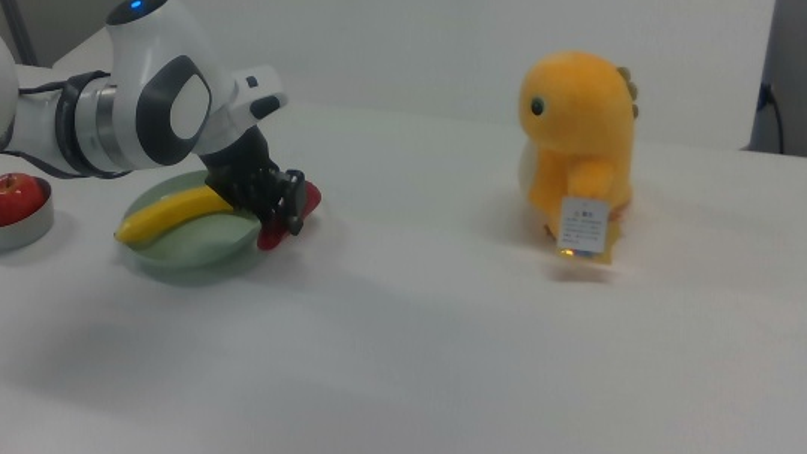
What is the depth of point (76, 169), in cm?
90.1
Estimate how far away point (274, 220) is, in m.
1.14
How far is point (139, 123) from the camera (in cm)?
84.0
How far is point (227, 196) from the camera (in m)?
1.10
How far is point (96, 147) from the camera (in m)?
0.86
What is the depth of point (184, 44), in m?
0.90
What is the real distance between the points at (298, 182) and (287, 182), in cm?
1.2
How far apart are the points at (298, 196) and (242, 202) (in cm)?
7.9
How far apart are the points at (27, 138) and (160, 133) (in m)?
0.13
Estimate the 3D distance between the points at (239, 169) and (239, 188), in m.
0.06
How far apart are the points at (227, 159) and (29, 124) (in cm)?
22.2
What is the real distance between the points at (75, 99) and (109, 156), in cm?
6.6
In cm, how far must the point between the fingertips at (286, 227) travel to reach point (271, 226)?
2.0
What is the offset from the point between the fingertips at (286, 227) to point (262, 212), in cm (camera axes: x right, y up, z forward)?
-2.9, 1.9, -1.1
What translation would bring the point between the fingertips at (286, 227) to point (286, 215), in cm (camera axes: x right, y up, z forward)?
0.2, 1.9, -5.1
